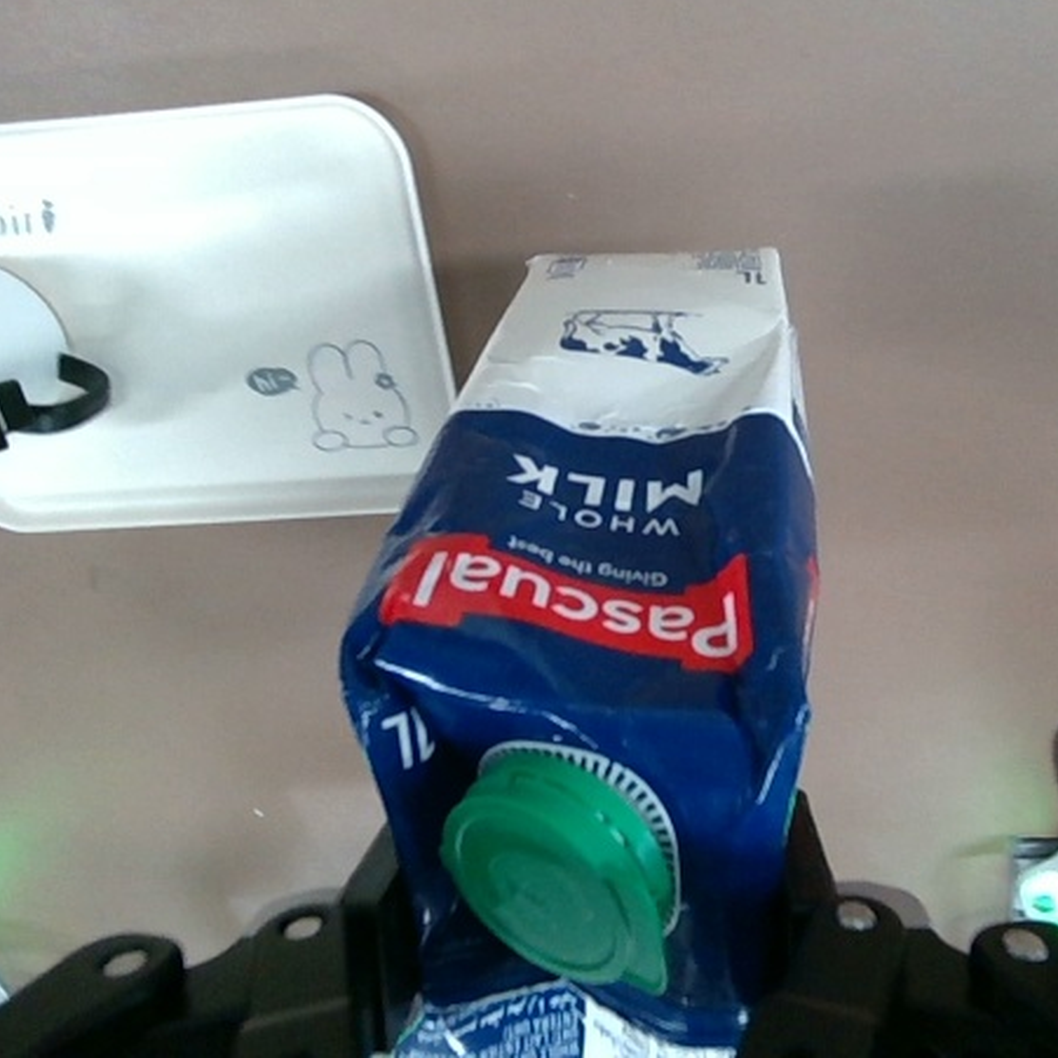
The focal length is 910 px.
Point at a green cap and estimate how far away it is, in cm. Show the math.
Location: (554, 859)
Endpoints: (467, 793), (662, 947)
Apparent size = √((662 - 467)² + (947 - 793)²) = 248 px
Real size ≈ 3.1 cm
Depth = focal length · real size / apparent size = 910 · 3.1 / 248 = 11.4 cm
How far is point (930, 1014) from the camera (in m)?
0.102
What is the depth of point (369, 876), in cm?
12.7
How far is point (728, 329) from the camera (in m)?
0.223
